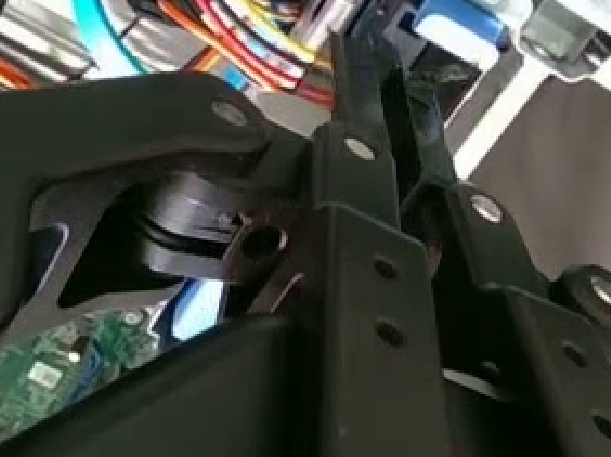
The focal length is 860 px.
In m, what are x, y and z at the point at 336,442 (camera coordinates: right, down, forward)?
(0.002, 0.017, 0.069)

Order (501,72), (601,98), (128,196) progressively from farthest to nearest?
(601,98) → (501,72) → (128,196)

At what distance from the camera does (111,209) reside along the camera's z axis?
0.352 ft

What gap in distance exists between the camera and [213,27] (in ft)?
0.566

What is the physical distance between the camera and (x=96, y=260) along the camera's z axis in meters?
0.108

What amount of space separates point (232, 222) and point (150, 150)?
0.021m

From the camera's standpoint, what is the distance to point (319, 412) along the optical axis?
0.072 metres

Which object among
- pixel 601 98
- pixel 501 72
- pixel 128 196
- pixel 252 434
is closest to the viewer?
pixel 252 434

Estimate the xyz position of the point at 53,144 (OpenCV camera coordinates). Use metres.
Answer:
(-0.027, -0.009, 0.090)

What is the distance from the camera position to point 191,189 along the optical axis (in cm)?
11.0

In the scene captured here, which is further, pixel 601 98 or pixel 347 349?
pixel 601 98

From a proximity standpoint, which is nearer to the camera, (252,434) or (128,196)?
(252,434)

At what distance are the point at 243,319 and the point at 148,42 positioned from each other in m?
0.261

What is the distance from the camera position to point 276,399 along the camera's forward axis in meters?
0.079

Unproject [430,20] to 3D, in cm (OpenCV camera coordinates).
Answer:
(2.3, -3.9, 15.7)

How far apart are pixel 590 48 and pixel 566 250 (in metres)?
0.094

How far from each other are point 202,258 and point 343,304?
3.2 centimetres

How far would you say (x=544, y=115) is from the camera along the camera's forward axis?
0.300 metres

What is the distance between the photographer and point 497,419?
0.091m

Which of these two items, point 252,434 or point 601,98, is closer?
point 252,434

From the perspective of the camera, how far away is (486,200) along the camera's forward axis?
13.0 cm
